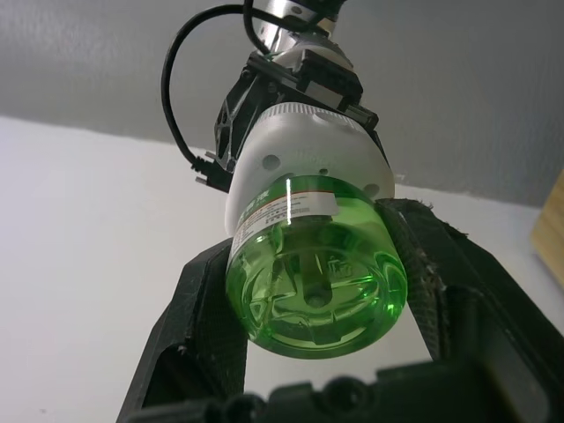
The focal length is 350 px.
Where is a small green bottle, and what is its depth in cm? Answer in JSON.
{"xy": [315, 284], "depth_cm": 8.1}
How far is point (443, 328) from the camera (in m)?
0.065
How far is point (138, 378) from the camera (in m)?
0.061
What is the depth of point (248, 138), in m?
0.126
